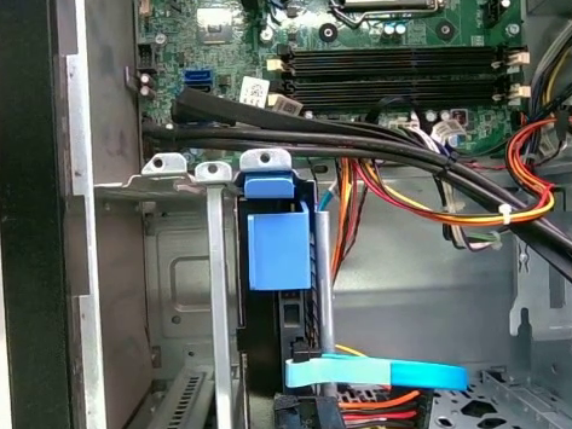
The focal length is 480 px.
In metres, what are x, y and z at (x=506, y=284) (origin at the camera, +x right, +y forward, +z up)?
(0.151, 0.329, -0.048)

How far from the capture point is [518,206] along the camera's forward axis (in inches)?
9.14

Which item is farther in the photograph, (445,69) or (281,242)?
(445,69)

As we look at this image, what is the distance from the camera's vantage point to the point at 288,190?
0.16 metres

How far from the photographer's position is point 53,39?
14.5 centimetres

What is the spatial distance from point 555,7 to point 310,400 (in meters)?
0.30

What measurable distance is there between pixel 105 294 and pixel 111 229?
0.119ft

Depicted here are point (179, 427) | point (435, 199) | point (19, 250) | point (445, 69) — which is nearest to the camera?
point (19, 250)

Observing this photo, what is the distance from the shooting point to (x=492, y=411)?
0.27 meters

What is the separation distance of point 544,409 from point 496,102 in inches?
7.40

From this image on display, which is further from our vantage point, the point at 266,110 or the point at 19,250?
the point at 266,110

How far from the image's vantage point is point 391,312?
1.065 ft

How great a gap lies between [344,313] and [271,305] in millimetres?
165

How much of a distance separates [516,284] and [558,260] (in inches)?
1.84

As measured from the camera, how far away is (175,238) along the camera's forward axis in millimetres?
316

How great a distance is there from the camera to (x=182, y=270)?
316mm

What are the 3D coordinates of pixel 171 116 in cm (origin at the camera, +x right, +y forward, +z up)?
(-6.6, 27.5, 5.6)

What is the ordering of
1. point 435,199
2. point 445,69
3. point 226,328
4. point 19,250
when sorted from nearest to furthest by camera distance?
point 19,250
point 226,328
point 445,69
point 435,199

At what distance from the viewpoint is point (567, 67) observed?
0.32 metres

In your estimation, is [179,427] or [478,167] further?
[478,167]

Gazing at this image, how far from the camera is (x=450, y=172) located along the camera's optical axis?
0.812 ft

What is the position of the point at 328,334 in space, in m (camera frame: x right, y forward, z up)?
(0.015, 0.174, -0.044)

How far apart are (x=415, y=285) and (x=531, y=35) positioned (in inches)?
7.27
